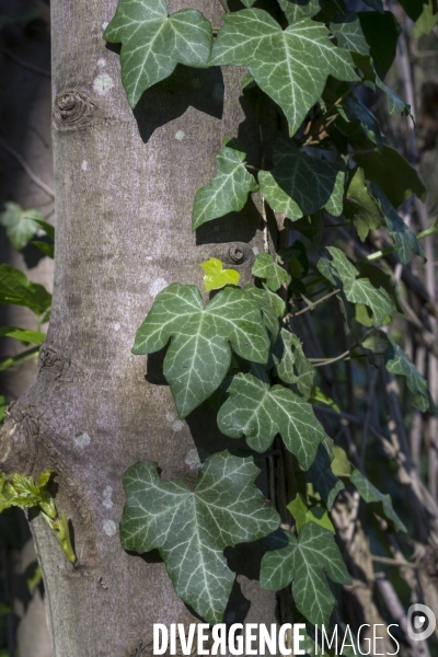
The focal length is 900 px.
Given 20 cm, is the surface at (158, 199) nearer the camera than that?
no
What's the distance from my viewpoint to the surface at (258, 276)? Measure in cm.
~40.3 cm
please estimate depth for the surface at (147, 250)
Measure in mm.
~388 mm
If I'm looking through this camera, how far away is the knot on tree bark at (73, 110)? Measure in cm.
~39.5 cm
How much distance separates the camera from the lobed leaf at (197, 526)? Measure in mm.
~381 mm
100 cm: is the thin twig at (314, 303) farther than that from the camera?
no
